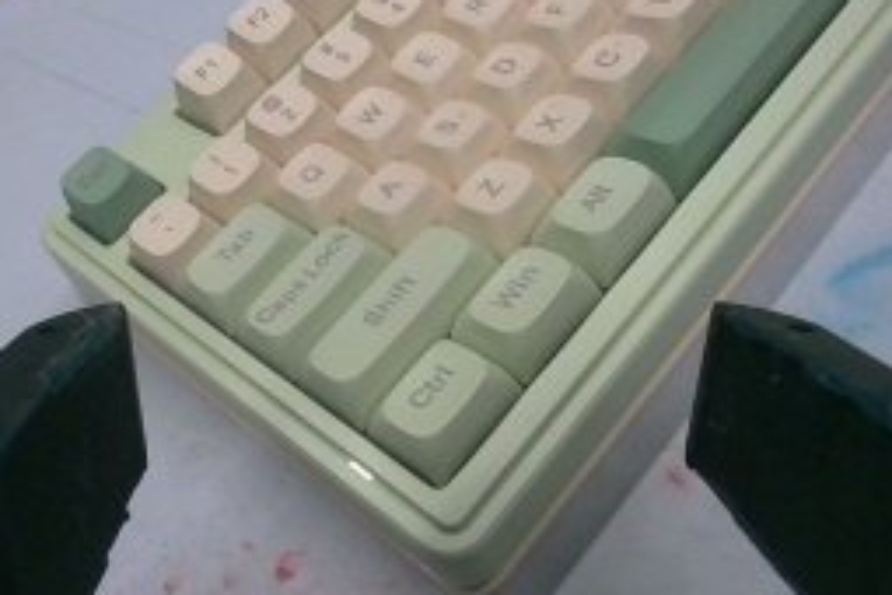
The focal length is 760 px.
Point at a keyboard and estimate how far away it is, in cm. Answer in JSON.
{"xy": [435, 204], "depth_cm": 15.2}
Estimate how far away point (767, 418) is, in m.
0.089
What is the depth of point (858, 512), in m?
0.076
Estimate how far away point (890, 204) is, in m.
0.149
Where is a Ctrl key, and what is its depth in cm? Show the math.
Location: (446, 404)
Opposite edges: (403, 459), (484, 358)
Size in the image = sqrt((484 - 403)^2 + (459 - 358)^2) = 129 px
Actual size: about 2.2 cm
Depth = focal length * actual size / size in the image = 760 * 2.2 / 129 = 13.0 cm
